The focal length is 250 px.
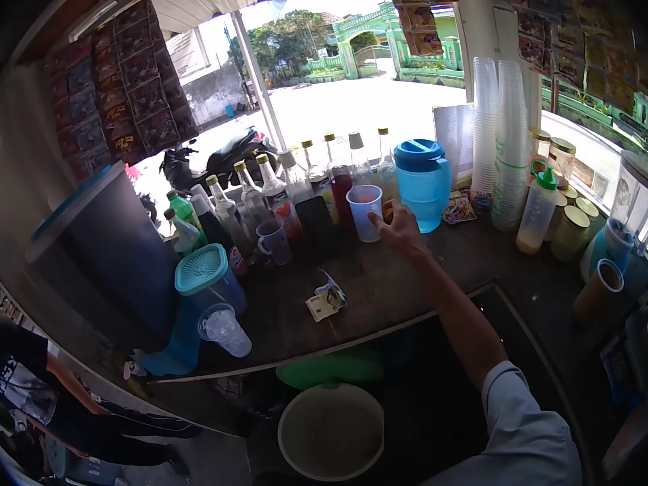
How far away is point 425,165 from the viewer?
50.7 centimetres

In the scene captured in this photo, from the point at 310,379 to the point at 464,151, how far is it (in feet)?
2.850

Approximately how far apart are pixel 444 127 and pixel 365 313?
1.842ft

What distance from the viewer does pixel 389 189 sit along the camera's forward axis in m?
0.679

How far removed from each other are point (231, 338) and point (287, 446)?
66.3 cm

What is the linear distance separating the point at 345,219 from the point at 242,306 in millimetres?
383

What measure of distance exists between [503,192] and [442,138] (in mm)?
236

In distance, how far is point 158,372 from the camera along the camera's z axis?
0.460 m

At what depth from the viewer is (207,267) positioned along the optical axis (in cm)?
52.1

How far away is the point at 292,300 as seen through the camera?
0.586 meters

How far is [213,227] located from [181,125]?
0.272 metres

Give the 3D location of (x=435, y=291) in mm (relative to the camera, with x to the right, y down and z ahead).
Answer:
(190, 82, 388)

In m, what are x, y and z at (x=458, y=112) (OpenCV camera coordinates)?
(0.412, -0.399, 0.605)

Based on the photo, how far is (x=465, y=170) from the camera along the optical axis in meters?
0.698

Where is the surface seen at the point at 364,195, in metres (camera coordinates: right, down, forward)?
(0.106, -0.126, 0.646)

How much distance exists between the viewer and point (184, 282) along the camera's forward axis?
48.7 centimetres

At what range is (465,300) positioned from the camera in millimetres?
344

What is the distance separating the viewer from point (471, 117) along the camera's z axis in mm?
587
